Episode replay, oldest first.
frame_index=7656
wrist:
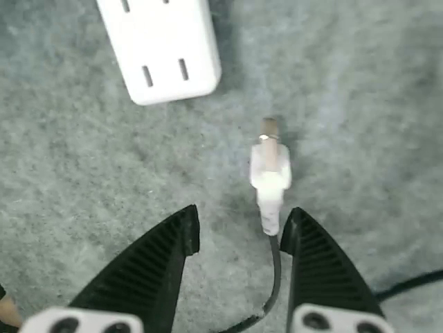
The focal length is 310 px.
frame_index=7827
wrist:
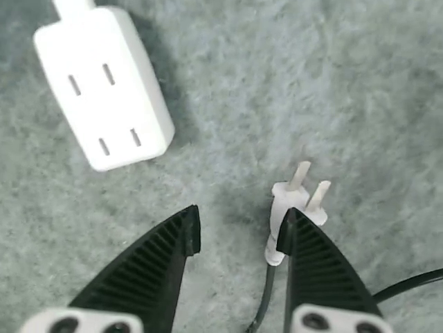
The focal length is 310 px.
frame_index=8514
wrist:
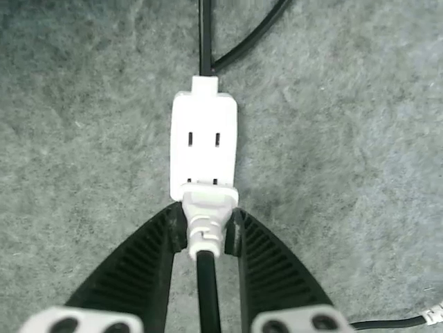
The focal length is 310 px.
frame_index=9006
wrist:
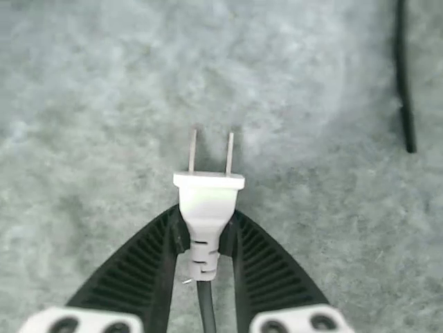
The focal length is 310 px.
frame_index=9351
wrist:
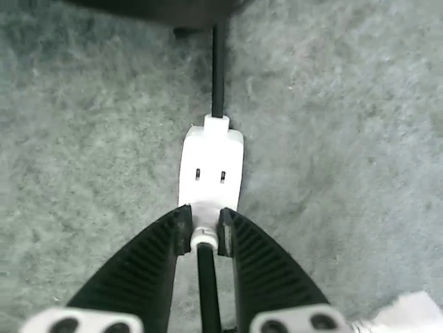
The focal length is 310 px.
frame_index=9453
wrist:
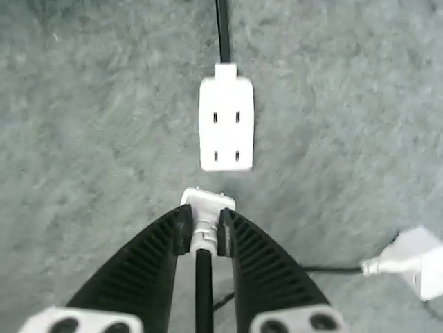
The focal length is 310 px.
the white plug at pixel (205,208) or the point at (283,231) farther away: the point at (283,231)
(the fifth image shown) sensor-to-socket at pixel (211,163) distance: 14.7cm
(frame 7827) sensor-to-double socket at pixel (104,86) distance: 9.9cm
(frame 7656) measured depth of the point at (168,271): 9.5cm
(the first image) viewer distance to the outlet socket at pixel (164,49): 9.3cm
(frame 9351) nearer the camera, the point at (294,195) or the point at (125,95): the point at (125,95)
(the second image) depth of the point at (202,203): 14.2cm
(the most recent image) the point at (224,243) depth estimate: 11.8cm
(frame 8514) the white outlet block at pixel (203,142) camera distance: 13.7cm
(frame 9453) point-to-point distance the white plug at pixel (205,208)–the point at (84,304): 7.1cm
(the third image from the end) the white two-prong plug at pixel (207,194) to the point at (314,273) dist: 6.1cm
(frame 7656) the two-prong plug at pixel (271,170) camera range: 11.4cm
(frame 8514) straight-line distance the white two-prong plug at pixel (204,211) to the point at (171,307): 10.2cm
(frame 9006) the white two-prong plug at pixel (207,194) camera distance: 10.7cm
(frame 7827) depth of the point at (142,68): 10.2cm
